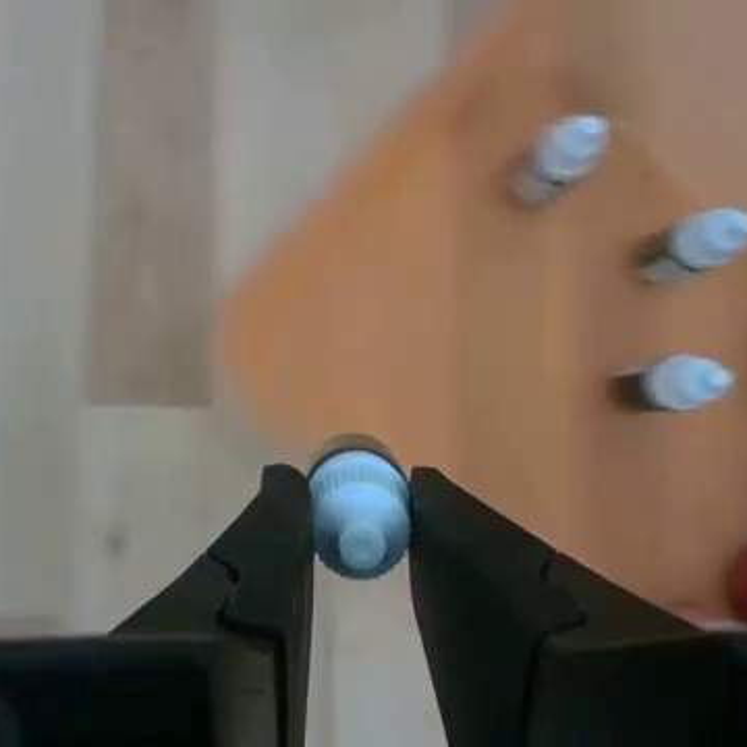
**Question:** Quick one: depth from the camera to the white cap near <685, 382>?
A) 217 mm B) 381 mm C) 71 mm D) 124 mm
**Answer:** A

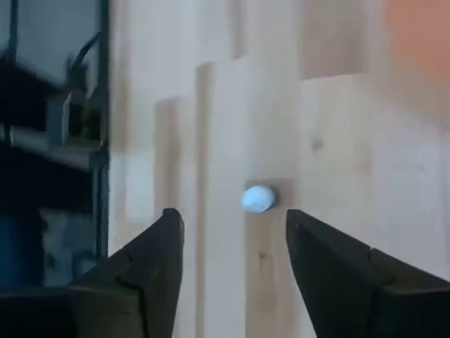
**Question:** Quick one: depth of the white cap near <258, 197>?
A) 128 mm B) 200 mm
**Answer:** B

